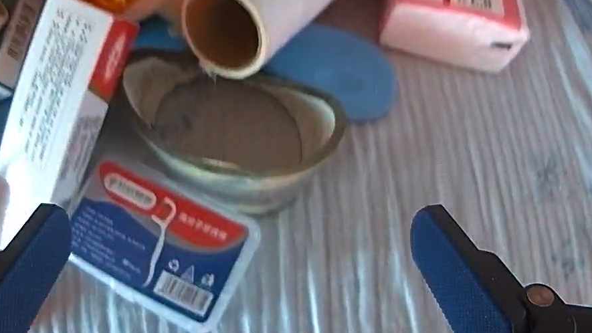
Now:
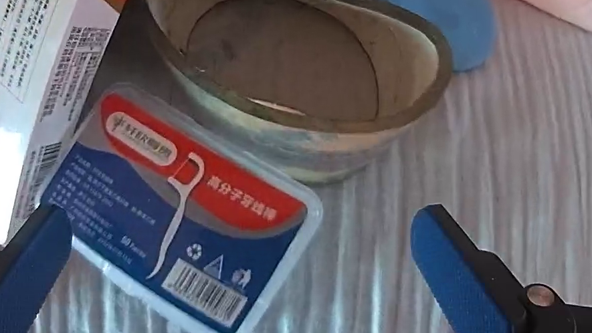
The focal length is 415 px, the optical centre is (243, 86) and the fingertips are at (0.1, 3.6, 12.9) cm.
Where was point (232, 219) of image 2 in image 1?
[198, 241]
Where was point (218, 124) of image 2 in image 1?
[182, 177]
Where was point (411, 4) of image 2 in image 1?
[318, 78]
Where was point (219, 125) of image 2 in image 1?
[183, 178]
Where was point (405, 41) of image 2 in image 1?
[311, 108]
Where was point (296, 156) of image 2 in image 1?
[239, 195]
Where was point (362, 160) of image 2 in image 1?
[290, 195]
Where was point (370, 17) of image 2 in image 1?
[286, 93]
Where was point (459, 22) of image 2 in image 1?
[363, 84]
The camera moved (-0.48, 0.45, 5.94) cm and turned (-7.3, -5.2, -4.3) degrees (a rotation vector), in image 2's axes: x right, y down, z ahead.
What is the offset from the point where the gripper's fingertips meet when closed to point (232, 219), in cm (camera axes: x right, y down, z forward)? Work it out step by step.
Same point in image 1: (198, 241)
Lens distortion: too large to triangulate
Depth by eye ≈ 12.2 cm
Right of the camera ≈ -0.3 cm
Down from the camera ≈ 4.1 cm
From the fingertips = (right, down, depth) - fingertips = (-0.3, 4.1, 12.2) - (0.1, 3.6, 12.9) = (-0.4, 0.5, -0.7) cm
Between the fingers? yes
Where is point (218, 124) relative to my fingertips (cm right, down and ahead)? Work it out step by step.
Same point in image 1: (182, 177)
Lens distortion: small
With the camera's turn undone = (182, 177) rotated by (7.3, 5.2, 4.3) degrees = (216, 119)
Disparity in y = 119 - 124 = -5 px, too small to triangulate
Depth by eye ≈ 13.8 cm
Right of the camera = (x - centre x) * depth / focal length = (218 - 243) * 13.8 / 415 = -0.8 cm
Down from the camera = (y - centre y) * depth / focal length = (124 - 86) * 13.8 / 415 = 1.3 cm
From the fingertips = (right, down, depth) - fingertips = (-0.8, 1.3, 13.8) - (0.1, 3.6, 12.9) = (-0.9, -2.3, 0.9) cm
Between the fingers? no
